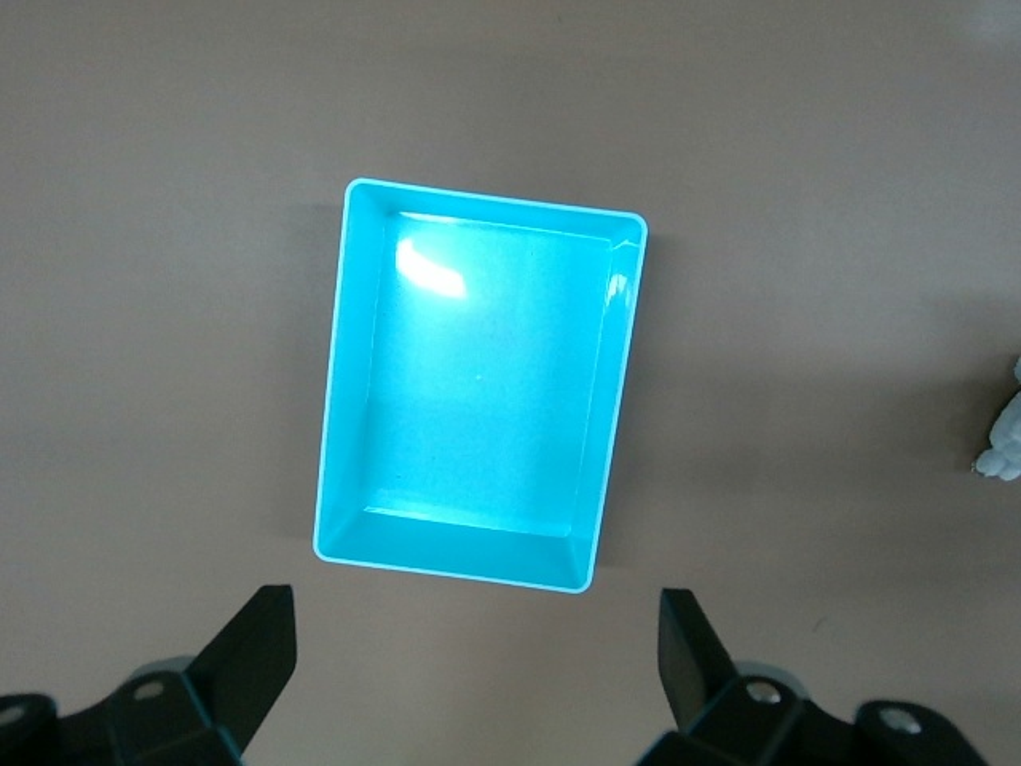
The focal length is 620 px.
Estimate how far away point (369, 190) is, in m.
0.499
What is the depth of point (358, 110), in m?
0.568
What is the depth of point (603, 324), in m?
0.594
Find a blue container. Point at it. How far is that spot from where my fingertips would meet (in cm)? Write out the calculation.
Where the fingertips would meet: pixel (476, 623), depth ≈ 16.4 cm
Blue container: pixel (480, 385), depth ≈ 60.5 cm
Forward = object depth − fingertip depth = 60.5 − 16.4 = 44.1 cm
Right of the fingertips ≈ -2.3 cm
Down from the fingertips ≈ -6.7 cm
Distance = √(forward² + right² + down²) = √(44.1² + (-2.3)² + (-6.7)²) = 44.7 cm
